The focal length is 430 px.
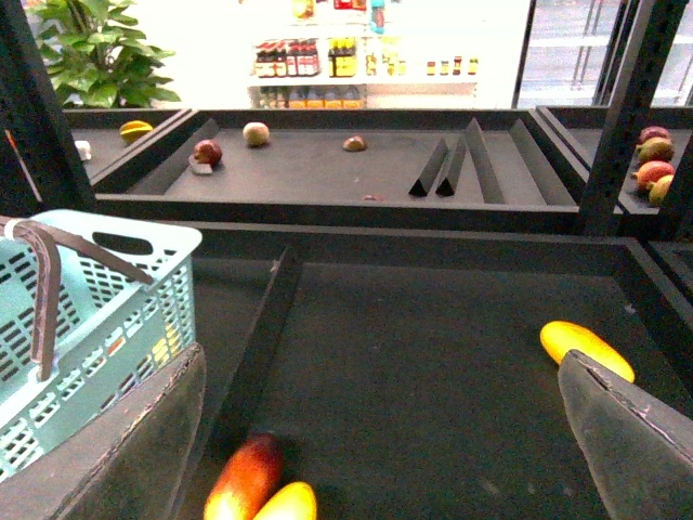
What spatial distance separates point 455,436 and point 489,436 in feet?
0.141

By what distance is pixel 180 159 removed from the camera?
1326mm

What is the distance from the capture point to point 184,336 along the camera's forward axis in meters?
0.564

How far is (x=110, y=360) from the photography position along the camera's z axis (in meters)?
0.446

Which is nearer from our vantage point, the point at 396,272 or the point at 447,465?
the point at 447,465

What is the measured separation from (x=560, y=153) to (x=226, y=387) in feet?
3.338

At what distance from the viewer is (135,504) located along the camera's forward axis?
0.072 metres

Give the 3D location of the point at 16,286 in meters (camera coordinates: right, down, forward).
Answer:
(-0.453, 0.029, 0.585)

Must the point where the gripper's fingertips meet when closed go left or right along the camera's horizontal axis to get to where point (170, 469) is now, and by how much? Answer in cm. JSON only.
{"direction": "left", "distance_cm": 4.2}

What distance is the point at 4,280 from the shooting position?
58.6 centimetres

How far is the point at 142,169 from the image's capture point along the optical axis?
1.237 m

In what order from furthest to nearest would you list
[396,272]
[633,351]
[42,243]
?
[396,272] > [633,351] > [42,243]

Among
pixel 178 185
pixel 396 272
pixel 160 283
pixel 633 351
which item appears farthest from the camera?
pixel 178 185

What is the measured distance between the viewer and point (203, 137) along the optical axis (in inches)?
58.04

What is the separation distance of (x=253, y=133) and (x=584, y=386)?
1.434m

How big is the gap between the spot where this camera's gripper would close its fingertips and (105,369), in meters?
0.438

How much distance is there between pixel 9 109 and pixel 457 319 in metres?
0.887

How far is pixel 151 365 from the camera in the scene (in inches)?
20.28

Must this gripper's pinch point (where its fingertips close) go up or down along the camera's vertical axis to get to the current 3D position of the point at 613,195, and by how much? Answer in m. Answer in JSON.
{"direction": "up", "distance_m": 0.146}

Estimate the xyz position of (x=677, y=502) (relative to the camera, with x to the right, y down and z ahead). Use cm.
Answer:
(5.3, 3.8, 6.8)

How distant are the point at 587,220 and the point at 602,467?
0.815 metres

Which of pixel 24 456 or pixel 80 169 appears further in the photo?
pixel 80 169

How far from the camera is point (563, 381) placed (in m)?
0.097

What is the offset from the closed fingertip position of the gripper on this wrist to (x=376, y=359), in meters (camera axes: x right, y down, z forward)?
(0.036, 0.117, 0.541)

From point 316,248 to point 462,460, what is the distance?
47.6 cm

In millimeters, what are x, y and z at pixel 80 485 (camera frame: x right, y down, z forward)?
(-38, 31, 60)

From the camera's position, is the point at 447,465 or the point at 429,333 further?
the point at 429,333
